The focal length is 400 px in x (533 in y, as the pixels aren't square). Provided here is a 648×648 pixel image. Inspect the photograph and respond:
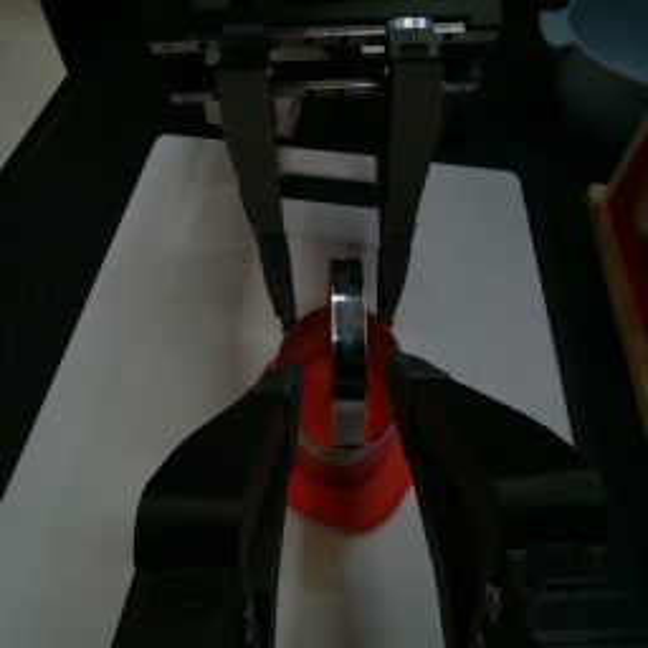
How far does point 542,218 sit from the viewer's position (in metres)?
0.27

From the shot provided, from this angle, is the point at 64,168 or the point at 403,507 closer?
the point at 403,507

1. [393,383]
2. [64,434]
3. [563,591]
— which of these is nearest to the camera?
[563,591]

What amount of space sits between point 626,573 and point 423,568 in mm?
88

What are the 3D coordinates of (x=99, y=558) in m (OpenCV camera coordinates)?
(-0.092, 0.073, 0.164)

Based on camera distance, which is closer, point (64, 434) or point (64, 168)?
point (64, 434)

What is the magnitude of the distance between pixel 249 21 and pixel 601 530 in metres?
0.16

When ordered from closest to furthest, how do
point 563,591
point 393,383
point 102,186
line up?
point 563,591 → point 393,383 → point 102,186

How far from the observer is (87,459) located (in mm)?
184

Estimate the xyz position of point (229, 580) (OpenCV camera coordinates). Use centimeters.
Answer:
(-1.6, 3.4, 7.0)

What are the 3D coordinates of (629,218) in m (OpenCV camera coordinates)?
(0.188, -0.049, 0.240)

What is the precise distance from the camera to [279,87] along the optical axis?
16.7cm

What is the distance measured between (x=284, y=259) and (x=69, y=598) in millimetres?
137

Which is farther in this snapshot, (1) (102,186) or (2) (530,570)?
(1) (102,186)

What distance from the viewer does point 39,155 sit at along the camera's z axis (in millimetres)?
291

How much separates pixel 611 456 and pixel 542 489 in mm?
157

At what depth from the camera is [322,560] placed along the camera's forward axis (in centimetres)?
16.8

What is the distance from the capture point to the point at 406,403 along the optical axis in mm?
122

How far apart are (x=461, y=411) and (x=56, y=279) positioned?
0.796 ft

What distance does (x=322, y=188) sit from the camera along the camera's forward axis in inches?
10.93

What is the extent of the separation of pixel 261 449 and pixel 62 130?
319 millimetres

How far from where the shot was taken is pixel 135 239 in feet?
0.82

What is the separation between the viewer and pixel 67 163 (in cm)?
28.7
